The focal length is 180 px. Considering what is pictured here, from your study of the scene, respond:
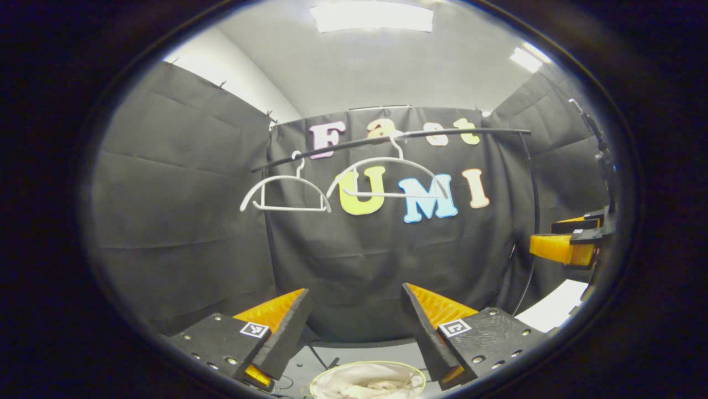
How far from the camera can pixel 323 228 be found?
1.021 m

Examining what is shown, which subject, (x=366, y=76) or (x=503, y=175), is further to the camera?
(x=366, y=76)

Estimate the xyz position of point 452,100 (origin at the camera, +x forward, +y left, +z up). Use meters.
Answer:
(2.174, -1.700, 1.967)

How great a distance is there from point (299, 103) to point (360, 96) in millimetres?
1068

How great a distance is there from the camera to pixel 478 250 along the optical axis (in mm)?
803

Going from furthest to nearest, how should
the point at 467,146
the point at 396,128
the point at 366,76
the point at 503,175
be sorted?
the point at 366,76, the point at 396,128, the point at 467,146, the point at 503,175

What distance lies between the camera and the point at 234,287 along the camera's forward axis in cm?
64.9

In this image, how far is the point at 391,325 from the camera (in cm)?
83.8

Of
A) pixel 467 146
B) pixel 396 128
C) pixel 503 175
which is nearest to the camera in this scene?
pixel 503 175

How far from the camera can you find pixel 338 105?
2.633m

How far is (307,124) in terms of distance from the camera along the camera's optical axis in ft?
4.049

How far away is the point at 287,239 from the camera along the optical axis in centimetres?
101.4

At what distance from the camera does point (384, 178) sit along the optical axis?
1051mm

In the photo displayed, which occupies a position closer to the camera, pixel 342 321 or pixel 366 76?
pixel 342 321

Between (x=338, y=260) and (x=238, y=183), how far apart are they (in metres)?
0.796

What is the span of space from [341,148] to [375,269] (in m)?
0.774

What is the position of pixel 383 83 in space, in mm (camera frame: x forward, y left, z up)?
(2138, -474, 2073)

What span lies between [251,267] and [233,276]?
143 millimetres

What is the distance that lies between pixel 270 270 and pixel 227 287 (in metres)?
0.349

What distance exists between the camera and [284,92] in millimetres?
2208

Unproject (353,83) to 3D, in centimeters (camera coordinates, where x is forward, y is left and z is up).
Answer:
(209.0, -0.2, 201.1)

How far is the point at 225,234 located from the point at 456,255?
1.267 meters

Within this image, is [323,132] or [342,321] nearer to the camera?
[342,321]
